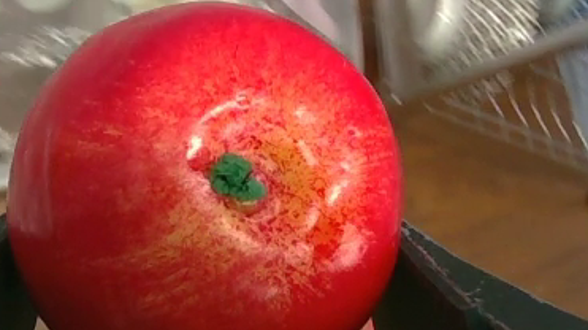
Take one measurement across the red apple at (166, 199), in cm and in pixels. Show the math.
Real size: about 6.8 cm
Edges: (8, 199), (400, 199)
Apparent size = 400 - 8 = 392 px
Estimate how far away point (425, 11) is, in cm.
47.3
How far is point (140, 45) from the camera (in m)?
0.102
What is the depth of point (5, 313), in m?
0.116
